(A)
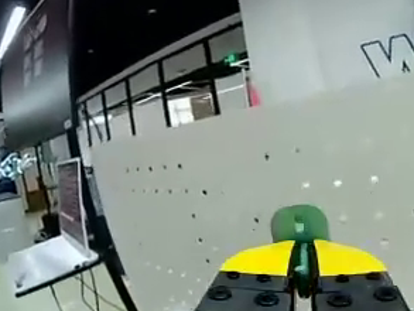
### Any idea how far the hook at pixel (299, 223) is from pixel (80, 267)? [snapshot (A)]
2.3 feet

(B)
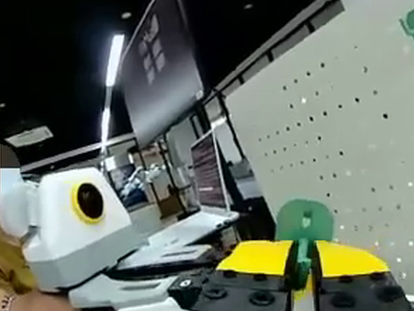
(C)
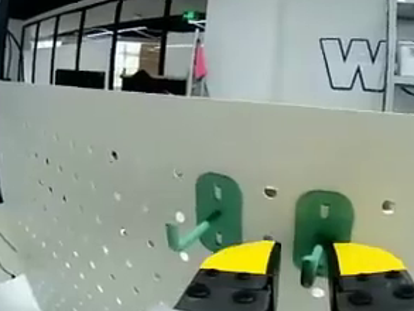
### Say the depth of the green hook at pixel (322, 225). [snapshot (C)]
0.4 feet

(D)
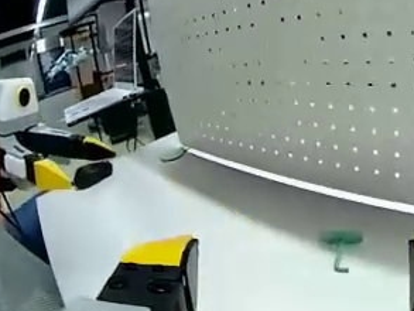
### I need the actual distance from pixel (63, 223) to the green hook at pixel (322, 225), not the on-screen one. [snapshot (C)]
0.7 feet

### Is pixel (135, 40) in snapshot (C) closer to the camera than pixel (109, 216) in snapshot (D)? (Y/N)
N

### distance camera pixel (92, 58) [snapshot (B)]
11.3 feet

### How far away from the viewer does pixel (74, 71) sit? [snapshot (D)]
15.2 feet

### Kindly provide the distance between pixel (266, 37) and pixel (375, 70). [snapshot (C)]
3.2 feet

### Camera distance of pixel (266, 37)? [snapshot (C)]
7.9 feet

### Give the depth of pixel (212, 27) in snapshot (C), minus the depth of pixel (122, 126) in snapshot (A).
-9.4 feet

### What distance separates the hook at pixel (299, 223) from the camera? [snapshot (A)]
0.4 feet

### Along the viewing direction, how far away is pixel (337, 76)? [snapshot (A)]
8.0 feet

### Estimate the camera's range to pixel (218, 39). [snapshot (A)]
12.6 feet

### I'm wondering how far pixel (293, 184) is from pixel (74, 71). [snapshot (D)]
16.5 feet

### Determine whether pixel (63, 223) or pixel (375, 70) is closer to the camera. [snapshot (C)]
Pixel (63, 223)

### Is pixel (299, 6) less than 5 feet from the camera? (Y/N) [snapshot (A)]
N

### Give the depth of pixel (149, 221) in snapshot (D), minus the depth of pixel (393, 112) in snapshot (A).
0.9 feet

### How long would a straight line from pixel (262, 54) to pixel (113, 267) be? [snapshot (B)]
15.3 feet

